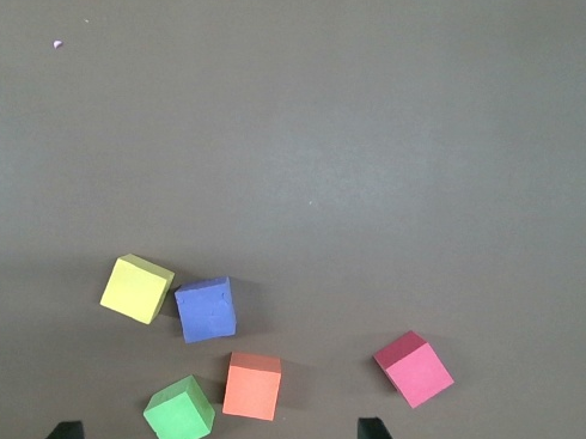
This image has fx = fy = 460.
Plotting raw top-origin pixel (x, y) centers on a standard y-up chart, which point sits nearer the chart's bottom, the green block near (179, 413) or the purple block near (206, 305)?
the purple block
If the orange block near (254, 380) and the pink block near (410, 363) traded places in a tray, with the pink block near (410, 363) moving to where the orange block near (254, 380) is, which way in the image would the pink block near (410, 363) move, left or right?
left
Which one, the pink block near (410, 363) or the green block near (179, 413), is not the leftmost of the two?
the pink block
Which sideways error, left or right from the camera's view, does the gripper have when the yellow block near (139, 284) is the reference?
right
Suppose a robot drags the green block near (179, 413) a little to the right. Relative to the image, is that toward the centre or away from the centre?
toward the centre
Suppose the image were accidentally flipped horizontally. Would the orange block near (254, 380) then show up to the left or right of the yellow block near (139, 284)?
left
